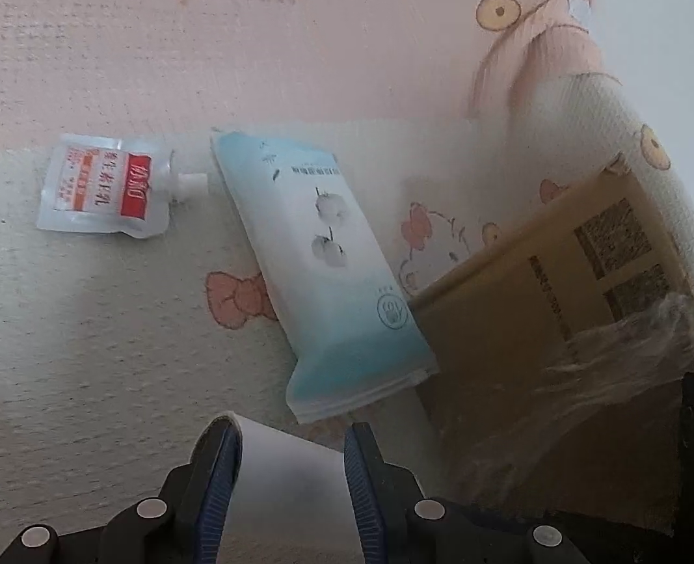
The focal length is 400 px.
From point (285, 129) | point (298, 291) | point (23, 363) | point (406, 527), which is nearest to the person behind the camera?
point (406, 527)

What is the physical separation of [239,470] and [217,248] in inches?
6.06

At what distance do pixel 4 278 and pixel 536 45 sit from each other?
0.575 m

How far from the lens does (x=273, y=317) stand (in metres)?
0.232

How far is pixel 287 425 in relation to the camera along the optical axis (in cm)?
21.0

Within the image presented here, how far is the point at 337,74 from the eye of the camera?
338mm

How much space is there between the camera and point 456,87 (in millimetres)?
426

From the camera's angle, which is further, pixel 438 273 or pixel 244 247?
pixel 438 273

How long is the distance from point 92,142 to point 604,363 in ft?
1.023

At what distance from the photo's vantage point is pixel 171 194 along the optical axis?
0.706 feet

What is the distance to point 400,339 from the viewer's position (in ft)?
0.730

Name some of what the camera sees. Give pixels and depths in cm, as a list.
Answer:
- mat [44,301]: 15.9 cm

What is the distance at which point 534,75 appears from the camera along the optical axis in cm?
41.7

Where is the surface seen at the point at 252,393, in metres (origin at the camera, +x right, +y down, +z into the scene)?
(-0.051, 0.060, 0.206)

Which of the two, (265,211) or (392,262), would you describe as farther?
(392,262)

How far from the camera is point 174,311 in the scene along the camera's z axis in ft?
0.658

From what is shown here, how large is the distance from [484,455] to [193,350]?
0.619 feet

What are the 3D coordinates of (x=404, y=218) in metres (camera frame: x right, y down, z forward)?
(0.050, -0.056, 0.344)
